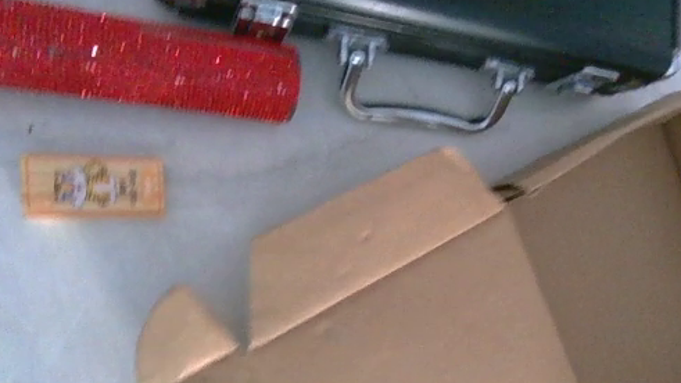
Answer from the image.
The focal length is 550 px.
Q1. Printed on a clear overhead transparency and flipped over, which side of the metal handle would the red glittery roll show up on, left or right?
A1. right

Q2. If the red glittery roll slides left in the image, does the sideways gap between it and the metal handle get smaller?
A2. no

